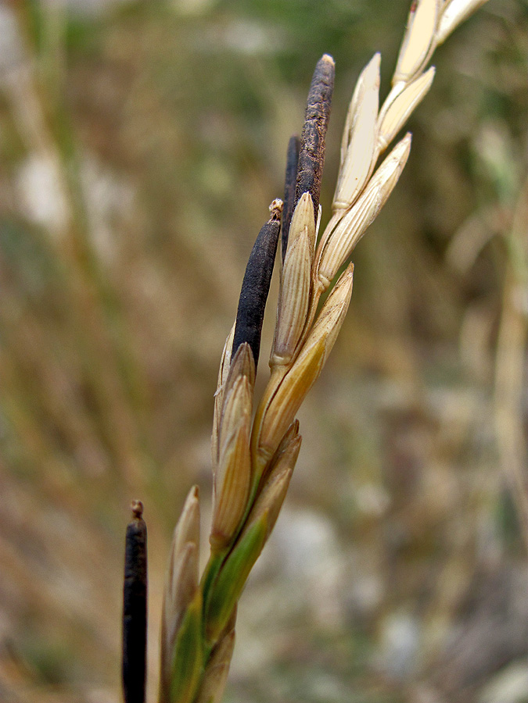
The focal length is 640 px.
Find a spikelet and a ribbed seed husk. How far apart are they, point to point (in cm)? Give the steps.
Spikelet: at (233, 451), depth ≈ 3.6 cm
Ribbed seed husk: at (303, 369), depth ≈ 3.8 cm
Gap in the image plane ≈ 0.6 cm
Depth gap = 3.8 − 3.6 = 0.2 cm
Distance = √(gap in the image plane² + depth gap²) = √(0.6² + 0.2²) = 0.6 cm
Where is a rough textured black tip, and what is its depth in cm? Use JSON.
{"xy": [314, 131], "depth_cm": 3.9}
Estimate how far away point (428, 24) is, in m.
0.046
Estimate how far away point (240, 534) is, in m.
0.037
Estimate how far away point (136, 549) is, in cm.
3.6
